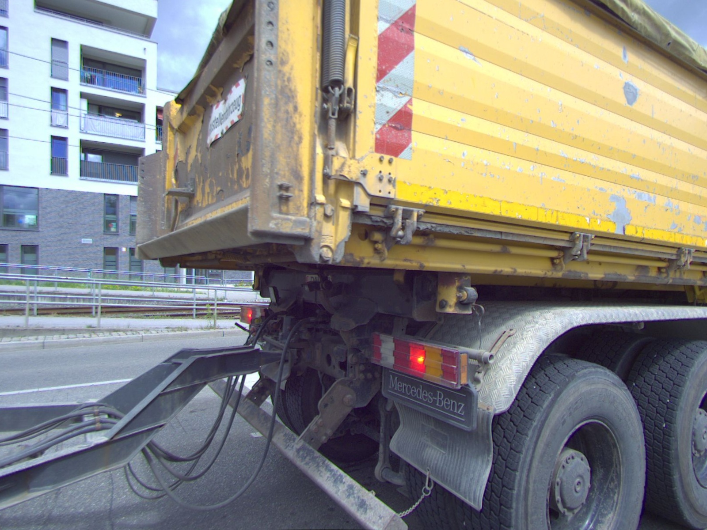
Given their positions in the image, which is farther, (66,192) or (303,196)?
(66,192)

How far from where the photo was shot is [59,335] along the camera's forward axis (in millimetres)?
7902

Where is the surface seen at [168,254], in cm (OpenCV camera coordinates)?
(-102, -5, 234)

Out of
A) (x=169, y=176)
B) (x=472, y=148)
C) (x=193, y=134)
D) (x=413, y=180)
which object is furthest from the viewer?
(x=169, y=176)

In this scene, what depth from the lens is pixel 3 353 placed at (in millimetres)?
7059

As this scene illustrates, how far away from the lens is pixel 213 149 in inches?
90.1

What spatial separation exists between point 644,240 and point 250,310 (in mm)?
2534

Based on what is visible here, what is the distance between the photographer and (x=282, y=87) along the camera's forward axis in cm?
115

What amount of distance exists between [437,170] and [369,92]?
28 cm

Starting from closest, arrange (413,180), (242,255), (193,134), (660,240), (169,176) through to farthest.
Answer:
(242,255), (413,180), (660,240), (193,134), (169,176)

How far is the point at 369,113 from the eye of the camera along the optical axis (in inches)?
56.9

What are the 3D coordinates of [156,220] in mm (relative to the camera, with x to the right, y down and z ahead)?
(-1487, -321, 3209)

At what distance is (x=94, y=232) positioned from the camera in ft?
89.3

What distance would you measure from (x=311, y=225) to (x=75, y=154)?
3125cm

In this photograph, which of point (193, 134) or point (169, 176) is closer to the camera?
point (193, 134)

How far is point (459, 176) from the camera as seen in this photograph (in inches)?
52.6

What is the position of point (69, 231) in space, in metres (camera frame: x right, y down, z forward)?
(-17.88, -2.04, 26.48)

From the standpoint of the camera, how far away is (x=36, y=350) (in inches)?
286

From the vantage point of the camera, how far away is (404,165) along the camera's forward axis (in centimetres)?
151

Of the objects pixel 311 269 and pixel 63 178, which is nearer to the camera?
pixel 311 269

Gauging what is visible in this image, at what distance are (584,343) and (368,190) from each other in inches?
87.1

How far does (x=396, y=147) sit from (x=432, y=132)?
267 millimetres

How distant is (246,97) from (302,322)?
1.92 m
